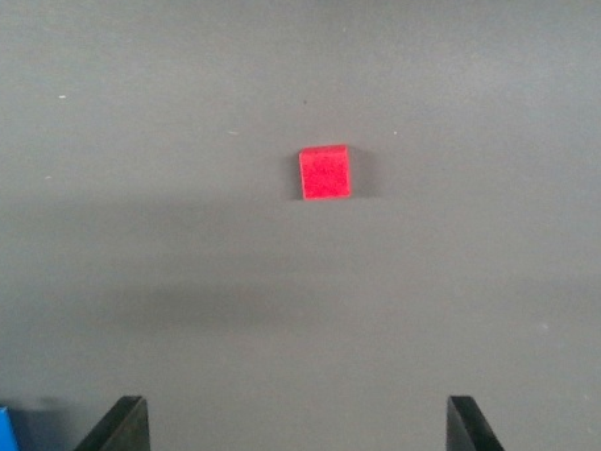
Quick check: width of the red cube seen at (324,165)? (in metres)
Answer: 0.036 metres
